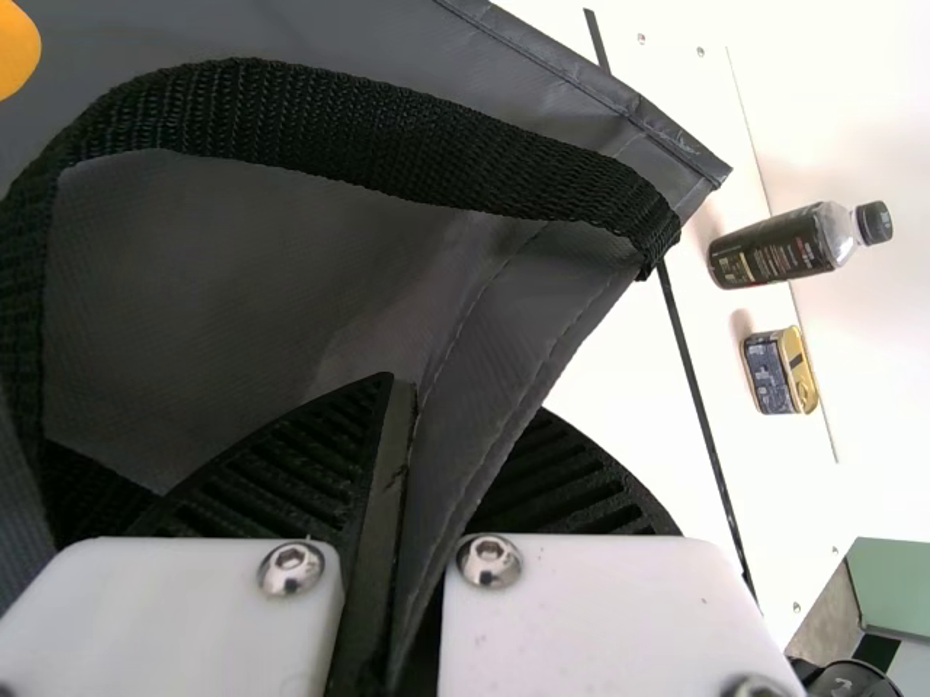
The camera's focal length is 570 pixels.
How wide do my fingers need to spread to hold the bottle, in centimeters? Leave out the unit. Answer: 6.7
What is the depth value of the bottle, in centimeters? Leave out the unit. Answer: 55.9
